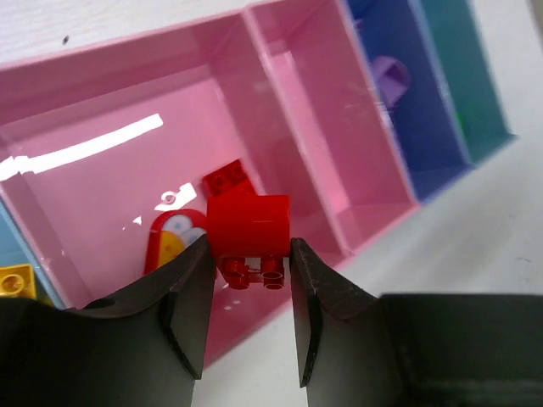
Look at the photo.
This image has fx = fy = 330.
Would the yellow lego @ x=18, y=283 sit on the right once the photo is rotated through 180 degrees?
yes
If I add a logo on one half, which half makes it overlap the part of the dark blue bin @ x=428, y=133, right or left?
right
